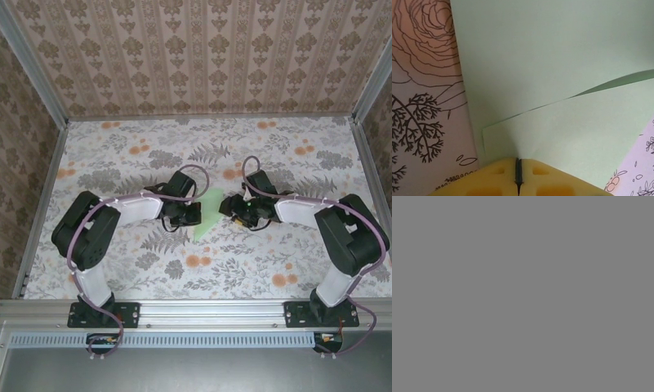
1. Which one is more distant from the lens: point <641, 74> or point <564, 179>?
Point <641, 74>.
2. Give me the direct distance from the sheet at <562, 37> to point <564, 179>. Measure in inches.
~2.0in.
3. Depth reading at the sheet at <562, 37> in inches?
~3.6in.
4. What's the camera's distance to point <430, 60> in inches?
~2.8in.
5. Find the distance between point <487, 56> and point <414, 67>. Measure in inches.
~0.9in.
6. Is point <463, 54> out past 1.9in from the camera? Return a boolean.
True
